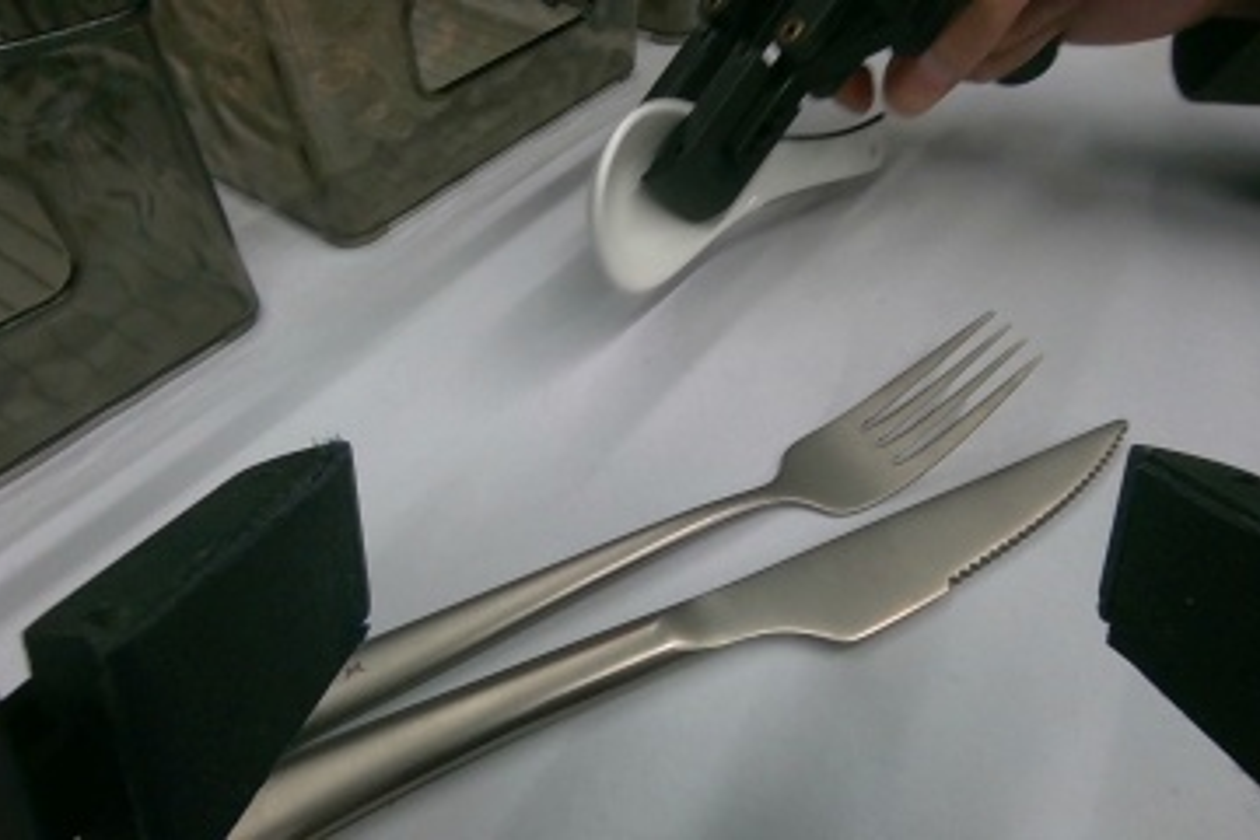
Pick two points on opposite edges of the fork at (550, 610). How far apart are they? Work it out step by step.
True size ≈ 18.0 cm
Endpoints: (303, 741), (990, 378)
Apparent size = √((990 - 303)² + (741 - 378)²) = 777 px
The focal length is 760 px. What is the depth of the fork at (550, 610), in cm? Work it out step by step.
Depth = focal length · true size / apparent size = 760 · 18.0 / 777 = 17.6 cm
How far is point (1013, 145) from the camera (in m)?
0.287
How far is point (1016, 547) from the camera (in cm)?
17.0
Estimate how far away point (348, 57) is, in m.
0.188
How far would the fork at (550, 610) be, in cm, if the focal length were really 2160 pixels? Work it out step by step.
Depth = focal length · true size / apparent size = 2160 · 18.0 / 777 = 50.0 cm
